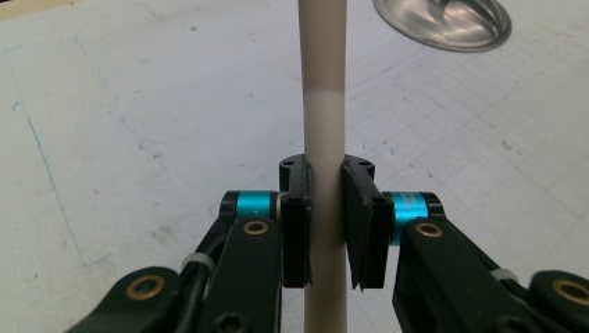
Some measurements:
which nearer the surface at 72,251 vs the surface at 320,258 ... surface at 320,258
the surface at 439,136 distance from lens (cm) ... 23
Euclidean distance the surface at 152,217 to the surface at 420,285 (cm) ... 16
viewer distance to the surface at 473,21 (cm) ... 32
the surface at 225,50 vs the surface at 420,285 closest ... surface at 420,285
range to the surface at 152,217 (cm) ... 18
